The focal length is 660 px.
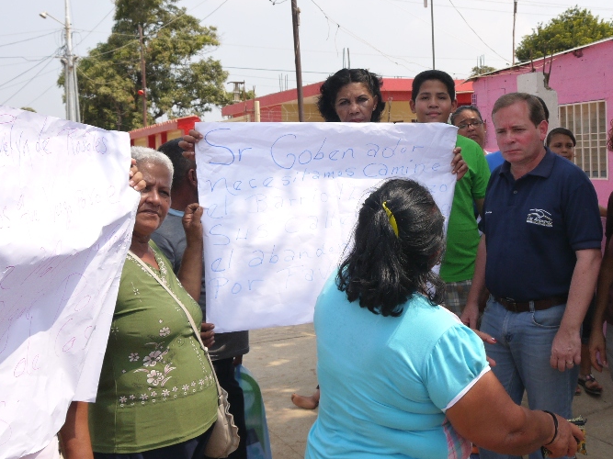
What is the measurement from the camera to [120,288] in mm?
2252

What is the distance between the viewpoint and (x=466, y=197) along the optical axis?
3.28 meters

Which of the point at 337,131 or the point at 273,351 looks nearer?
the point at 337,131

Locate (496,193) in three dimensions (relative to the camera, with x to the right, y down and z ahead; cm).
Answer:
(90, -17, 309)

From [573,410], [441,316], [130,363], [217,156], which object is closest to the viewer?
[441,316]

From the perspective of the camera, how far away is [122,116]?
33932 mm

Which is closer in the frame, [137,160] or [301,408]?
[137,160]

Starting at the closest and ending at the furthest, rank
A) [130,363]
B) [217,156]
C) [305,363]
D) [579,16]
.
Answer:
[130,363] → [217,156] → [305,363] → [579,16]

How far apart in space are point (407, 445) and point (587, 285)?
137cm

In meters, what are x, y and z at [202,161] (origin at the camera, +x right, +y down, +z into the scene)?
(-0.43, -0.29, 2.80)

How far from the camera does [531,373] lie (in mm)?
2882

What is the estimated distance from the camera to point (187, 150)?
2.85 metres

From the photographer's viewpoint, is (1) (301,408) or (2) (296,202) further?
(1) (301,408)

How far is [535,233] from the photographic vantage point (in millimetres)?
2844

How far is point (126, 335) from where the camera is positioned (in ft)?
7.31

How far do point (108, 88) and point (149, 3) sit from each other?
4.65 meters

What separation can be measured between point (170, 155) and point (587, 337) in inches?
83.0

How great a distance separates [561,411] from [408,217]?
5.34 ft

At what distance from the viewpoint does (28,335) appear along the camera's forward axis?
1781mm

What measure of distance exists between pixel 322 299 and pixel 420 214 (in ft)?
1.36

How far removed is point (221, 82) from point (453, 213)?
103ft

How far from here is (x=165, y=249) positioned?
113 inches

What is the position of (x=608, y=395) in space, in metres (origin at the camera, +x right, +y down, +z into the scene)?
(2.09, 1.14, 4.54)
